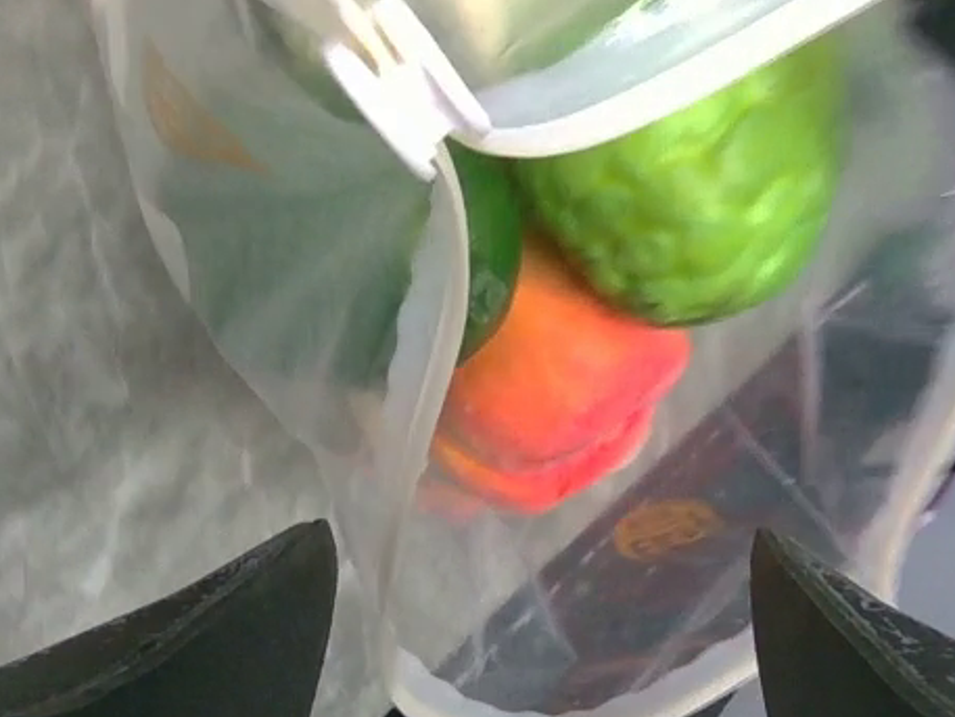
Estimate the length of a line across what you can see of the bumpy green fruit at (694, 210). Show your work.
Actual span ≈ 5.7 cm
Edges: (575, 260), (842, 149)
Span in the image = √((842 - 575)² + (260 - 149)²) = 289 px
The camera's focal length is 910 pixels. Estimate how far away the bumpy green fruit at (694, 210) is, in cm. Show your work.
Distance = focal length × actual span / span in the image = 910 × 5.7 / 289 = 17.9 cm
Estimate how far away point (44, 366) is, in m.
0.235
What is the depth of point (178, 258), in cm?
25.0
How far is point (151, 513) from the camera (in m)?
0.254
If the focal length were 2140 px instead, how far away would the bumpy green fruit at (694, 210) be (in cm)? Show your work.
Distance = focal length × actual span / span in the image = 2140 × 5.7 / 289 = 42.2 cm
